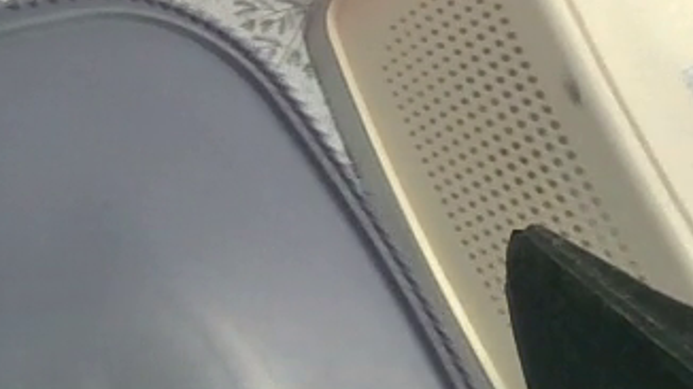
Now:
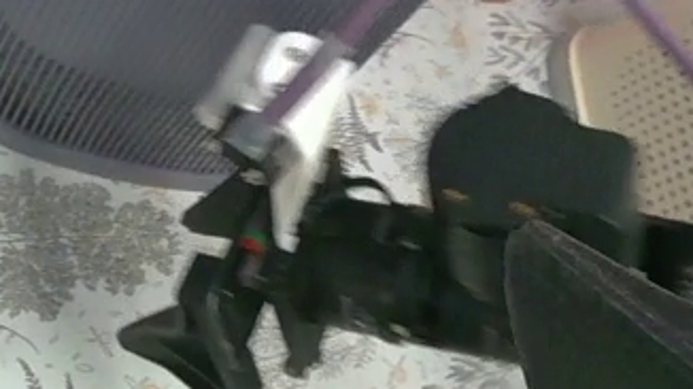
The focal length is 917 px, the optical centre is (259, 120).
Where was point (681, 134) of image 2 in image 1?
[464, 103]
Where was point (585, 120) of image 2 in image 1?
[360, 103]
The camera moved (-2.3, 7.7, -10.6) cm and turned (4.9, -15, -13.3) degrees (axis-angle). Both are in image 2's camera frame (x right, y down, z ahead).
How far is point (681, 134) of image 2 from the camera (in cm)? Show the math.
Match in image 1: (464, 103)
Lens distortion: small
Corrected for the turn = (464, 103) rotated by (-4.9, 15, 13.3) degrees = (726, 266)
Disparity in y = 266 − 134 = 132 px
Pixels from centre = 266 − 120 = 146 px
Depth = (focal length × move down − pixels from centre × move ahead) / disparity = (917 × 7.7 − 146 × (-10.6)) / 132 = (7060.9 − (-1547.6)) / 132 = 8608.5 / 132 = 65.2 cm
